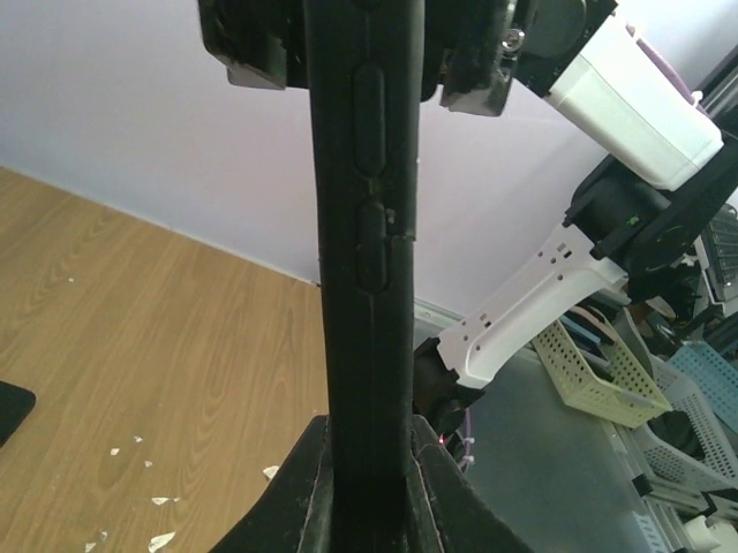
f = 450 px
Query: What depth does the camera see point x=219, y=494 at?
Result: approximately 16.8 inches
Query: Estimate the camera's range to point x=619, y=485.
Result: approximately 29.3 inches
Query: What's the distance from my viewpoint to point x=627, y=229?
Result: approximately 15.1 inches
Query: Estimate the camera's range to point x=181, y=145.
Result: approximately 25.9 inches
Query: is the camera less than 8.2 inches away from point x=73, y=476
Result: nope
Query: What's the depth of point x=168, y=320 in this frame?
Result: approximately 21.6 inches
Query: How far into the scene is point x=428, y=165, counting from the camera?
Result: approximately 27.4 inches
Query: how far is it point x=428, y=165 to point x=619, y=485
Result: approximately 24.2 inches
